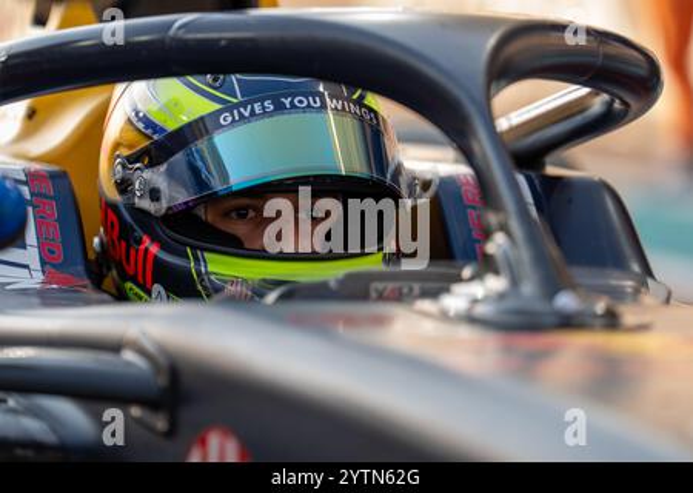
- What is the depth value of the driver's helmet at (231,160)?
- Estimated at 198.2 cm.
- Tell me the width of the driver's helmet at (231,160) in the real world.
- roughly 27.1 cm
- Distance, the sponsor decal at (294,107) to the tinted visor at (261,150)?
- Straight line: 5.8 cm.
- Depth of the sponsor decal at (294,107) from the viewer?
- It's roughly 201.1 cm from the lens.
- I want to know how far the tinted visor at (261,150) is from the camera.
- Roughly 198.1 cm.
